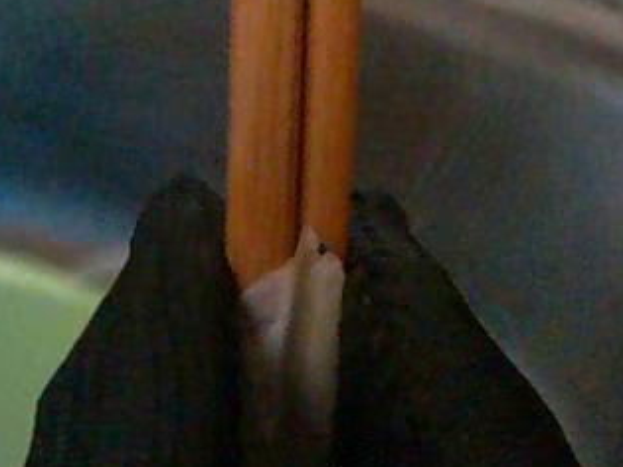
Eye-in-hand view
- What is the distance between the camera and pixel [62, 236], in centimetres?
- 38 cm
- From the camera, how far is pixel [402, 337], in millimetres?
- 71 mm
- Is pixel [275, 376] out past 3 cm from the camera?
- yes
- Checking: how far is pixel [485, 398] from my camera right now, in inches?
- 3 in
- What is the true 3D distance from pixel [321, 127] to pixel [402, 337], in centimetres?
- 2 cm
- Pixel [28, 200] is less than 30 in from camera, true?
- yes
